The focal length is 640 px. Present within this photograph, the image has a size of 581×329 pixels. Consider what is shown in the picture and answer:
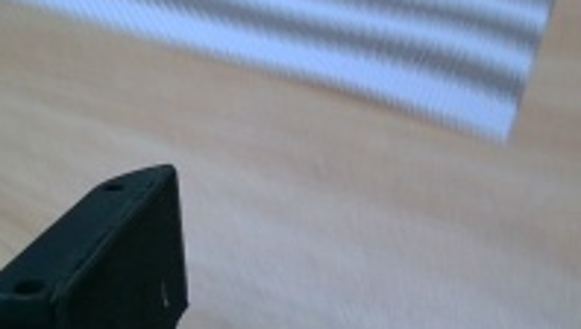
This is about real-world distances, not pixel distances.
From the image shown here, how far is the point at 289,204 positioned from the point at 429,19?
8.0 centimetres

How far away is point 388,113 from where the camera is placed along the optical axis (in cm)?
17.2

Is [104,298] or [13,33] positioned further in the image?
[13,33]

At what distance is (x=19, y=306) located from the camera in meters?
0.064

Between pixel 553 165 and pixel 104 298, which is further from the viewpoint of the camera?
pixel 553 165

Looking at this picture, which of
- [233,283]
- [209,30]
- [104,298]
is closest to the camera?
[104,298]

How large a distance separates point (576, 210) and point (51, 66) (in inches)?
5.93

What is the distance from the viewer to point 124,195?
8.5 cm

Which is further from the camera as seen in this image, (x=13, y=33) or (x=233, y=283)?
(x=13, y=33)

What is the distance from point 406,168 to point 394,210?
13mm

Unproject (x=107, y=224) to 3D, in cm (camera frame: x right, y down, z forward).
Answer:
(-2.1, 0.7, 7.7)

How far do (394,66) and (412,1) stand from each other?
3.1 cm

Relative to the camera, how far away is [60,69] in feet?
0.632

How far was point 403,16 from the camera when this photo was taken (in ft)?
0.643

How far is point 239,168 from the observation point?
16.4cm

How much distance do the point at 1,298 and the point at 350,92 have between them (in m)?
0.126

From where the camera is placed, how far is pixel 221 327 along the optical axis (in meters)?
0.137

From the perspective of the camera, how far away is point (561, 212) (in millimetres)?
147

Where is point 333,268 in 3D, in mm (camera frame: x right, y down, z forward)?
(10, 23, 144)

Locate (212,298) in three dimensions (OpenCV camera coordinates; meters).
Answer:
(-0.016, 0.029, 0.142)

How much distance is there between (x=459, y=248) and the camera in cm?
14.4

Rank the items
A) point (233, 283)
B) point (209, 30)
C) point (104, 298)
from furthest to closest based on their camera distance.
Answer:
1. point (209, 30)
2. point (233, 283)
3. point (104, 298)

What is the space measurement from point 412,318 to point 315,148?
2.07 inches
